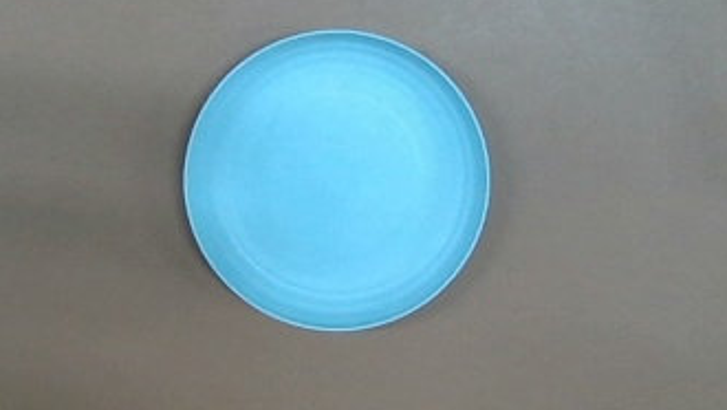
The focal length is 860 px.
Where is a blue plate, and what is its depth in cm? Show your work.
Pixel: (338, 173)
Opposite edges: (186, 180), (487, 180)
Size in the image = 487 - 186 = 301 px
Real size ~ 19.8 cm
Depth = focal length * real size / size in the image = 860 * 19.8 / 301 = 56.6 cm
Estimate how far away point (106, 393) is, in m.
0.602
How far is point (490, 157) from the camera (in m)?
0.568
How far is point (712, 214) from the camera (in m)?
0.566
